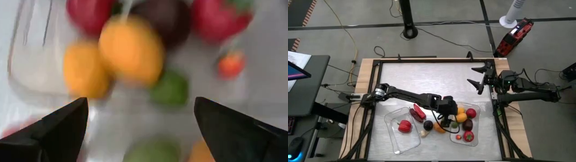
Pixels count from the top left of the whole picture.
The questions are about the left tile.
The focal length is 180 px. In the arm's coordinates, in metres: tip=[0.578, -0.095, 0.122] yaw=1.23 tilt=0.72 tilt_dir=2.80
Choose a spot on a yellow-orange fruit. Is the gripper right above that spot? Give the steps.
Yellow-orange fruit: pixel (132, 49)
Where the gripper would land: (134, 124)
Gap right in the image ≈ -0.003 m
Gap up in the image ≈ 0.063 m
Image right, in the arm's axes = (cos(yaw), sin(yaw)) = (cos(1.23), sin(1.23)) = (0.334, 0.942)
Image up, in the arm's axes = (-sin(yaw), cos(yaw)) = (-0.942, 0.334)
Move = gap right × image right + gap up × image up = -0.003 × (0.334, 0.942) + 0.063 × (-0.942, 0.334) = (-0.060, 0.018) m
New position = tip + move = (0.578, -0.095) + (-0.060, 0.018) = (0.518, -0.077) m
Length of the move = √((-0.060)² + 0.018²) = 0.063 m
Lined up (within 0.02 m)? 0.063 ≥ 0.02, so no
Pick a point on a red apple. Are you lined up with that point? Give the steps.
Red apple: pixel (92, 4)
Where the gripper would land: (134, 124)
Gap right in the image ≈ -0.045 m
Gap up in the image ≈ 0.119 m
Image right, in the arm's axes = (cos(yaw), sin(yaw)) = (cos(1.23), sin(1.23)) = (0.334, 0.942)
Image up, in the arm's axes = (-sin(yaw), cos(yaw)) = (-0.942, 0.334)
Move = gap right × image right + gap up × image up = -0.045 × (0.334, 0.942) + 0.119 × (-0.942, 0.334) = (-0.127, -0.003) m
New position = tip + move = (0.578, -0.095) + (-0.127, -0.003) = (0.451, -0.098) m
Length of the move = √((-0.127)² + (-0.003)²) = 0.127 m
Lined up (within 0.02 m)? 0.127 ≥ 0.02, so no
